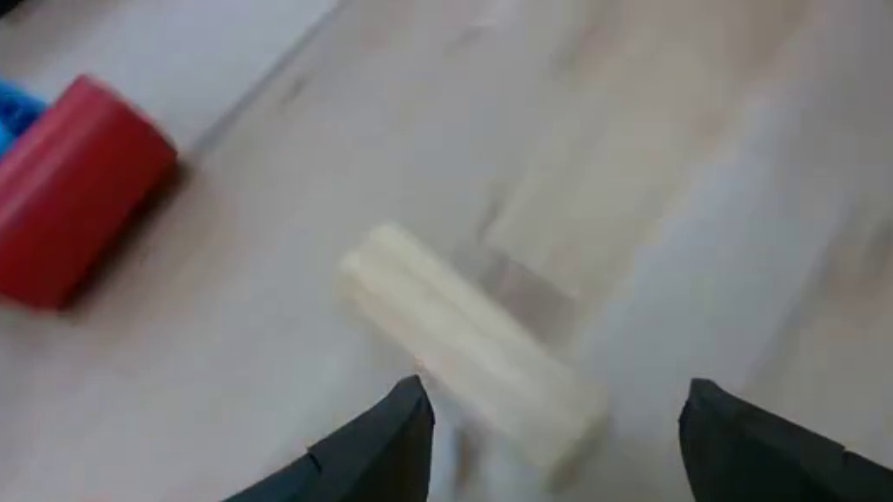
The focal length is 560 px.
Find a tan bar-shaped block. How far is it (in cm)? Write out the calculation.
Pixel: (470, 351)
Edges: (356, 246), (585, 449)
Size in pixels = sqrt((585 - 356)^2 + (449 - 246)^2) = 306 px
True size: about 8.0 cm
Depth = focal length * true size / size in pixels = 560 * 8.0 / 306 = 14.6 cm
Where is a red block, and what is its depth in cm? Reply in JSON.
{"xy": [55, 191], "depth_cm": 13.6}
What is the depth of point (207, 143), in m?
0.165
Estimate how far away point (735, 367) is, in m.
0.138
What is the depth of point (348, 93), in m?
0.169
